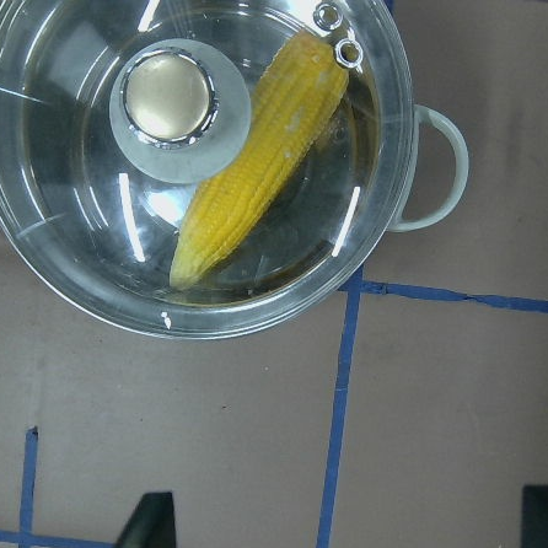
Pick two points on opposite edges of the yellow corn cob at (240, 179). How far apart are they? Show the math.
Actual size ≈ 18.0 cm
Edges: (170, 285), (329, 47)
Size in pixels = sqrt((329 - 170)^2 + (285 - 47)^2) = 286 px
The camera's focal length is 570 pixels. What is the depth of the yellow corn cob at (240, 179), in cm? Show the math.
Distance = focal length * actual size / size in pixels = 570 * 18.0 / 286 = 35.9 cm
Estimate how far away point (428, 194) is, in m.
0.449
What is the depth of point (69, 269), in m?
0.334
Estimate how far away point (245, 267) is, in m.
0.411
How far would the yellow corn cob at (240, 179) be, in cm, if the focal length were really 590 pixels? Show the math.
Distance = focal length * actual size / size in pixels = 590 * 18.0 / 286 = 37.1 cm
